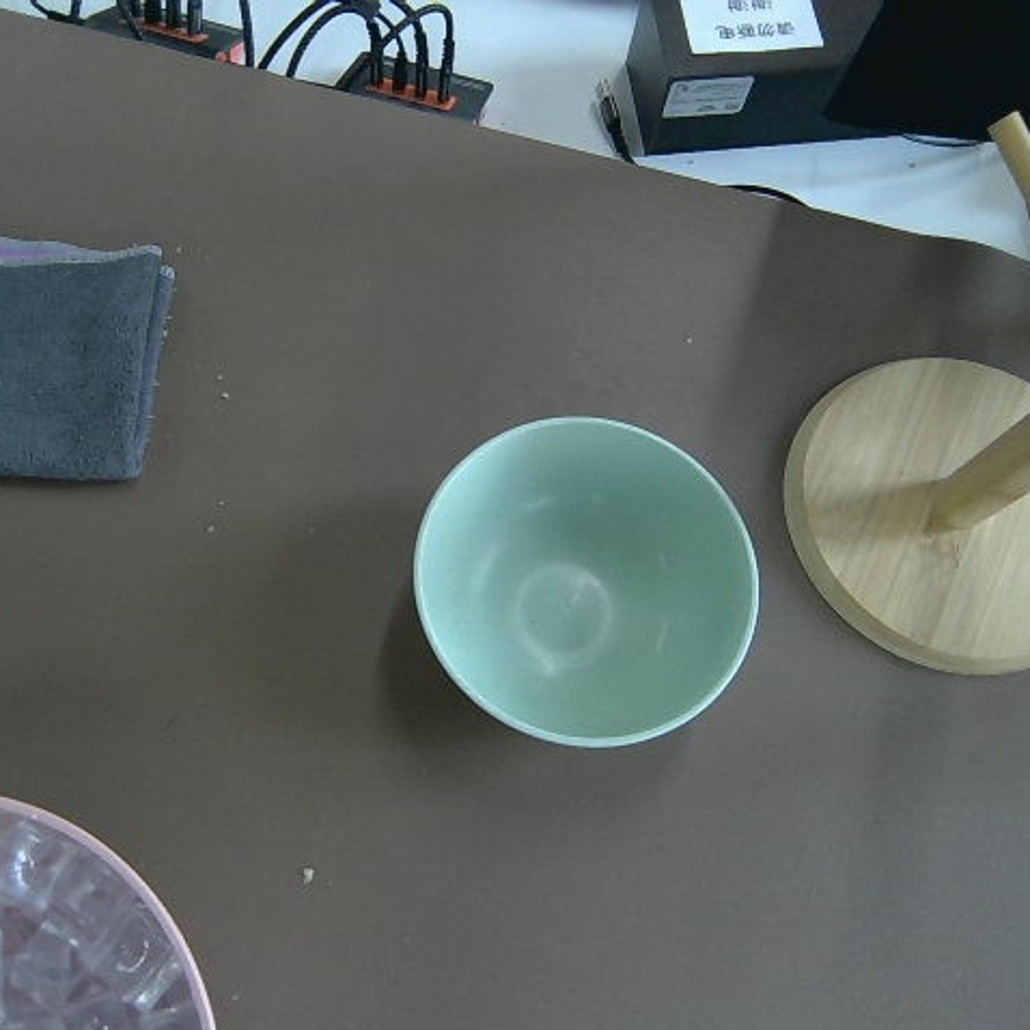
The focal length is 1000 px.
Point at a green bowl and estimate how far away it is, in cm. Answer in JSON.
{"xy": [587, 569], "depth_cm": 43.8}
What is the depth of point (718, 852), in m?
0.408
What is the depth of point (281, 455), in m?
0.471
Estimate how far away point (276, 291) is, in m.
0.502
